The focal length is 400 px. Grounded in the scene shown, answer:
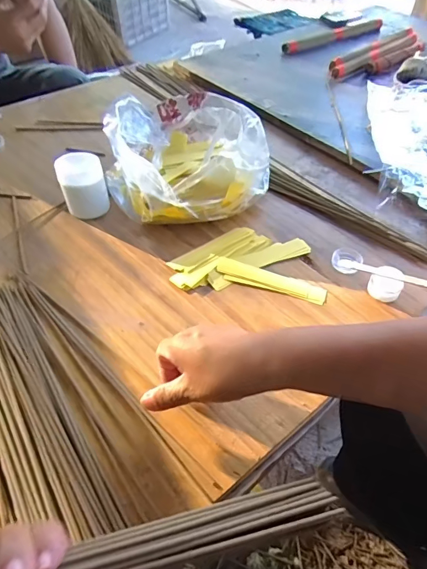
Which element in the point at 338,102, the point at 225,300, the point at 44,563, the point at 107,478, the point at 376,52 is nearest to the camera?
the point at 44,563

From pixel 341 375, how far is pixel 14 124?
702 millimetres

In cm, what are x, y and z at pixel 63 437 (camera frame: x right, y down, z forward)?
(-13.0, 13.4, 35.0)

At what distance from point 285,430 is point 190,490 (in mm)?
98

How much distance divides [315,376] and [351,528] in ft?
1.779

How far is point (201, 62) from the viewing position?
0.915m

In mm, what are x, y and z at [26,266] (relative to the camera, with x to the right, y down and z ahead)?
(-219, -19, 495)

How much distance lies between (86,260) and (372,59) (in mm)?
740

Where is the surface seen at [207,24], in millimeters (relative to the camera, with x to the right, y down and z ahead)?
(-26, -1543, 2549)

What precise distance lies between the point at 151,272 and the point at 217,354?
215 millimetres

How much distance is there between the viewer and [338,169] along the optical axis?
63.7 cm

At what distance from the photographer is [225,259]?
1.622ft

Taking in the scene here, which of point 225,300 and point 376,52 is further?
point 376,52

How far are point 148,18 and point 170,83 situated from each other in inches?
67.28

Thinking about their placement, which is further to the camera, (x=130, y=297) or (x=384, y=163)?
(x=384, y=163)

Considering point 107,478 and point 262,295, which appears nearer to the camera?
point 107,478

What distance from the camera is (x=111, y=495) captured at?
0.315m

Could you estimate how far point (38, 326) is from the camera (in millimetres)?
428

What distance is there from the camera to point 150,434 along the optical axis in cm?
35.2

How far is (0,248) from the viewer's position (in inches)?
20.35

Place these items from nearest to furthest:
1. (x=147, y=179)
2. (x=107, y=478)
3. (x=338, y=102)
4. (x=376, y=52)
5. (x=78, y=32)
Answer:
(x=107, y=478), (x=147, y=179), (x=338, y=102), (x=376, y=52), (x=78, y=32)

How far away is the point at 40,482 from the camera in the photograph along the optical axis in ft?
1.053

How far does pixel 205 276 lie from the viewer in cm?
48.0
